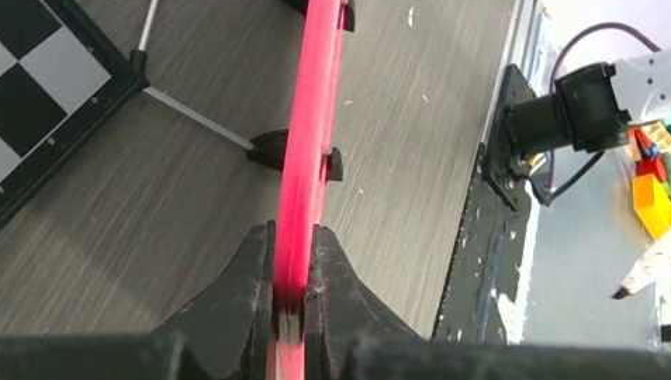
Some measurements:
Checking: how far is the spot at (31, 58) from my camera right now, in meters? The depth is 0.293m.
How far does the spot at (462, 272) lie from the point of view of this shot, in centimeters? Close to 58.6cm.
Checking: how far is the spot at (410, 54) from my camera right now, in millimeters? 609mm, roughly.
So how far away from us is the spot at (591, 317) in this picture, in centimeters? 78.9cm, roughly.
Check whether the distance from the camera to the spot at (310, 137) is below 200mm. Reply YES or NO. YES
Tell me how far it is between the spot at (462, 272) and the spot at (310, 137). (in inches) Approximately 19.7in.
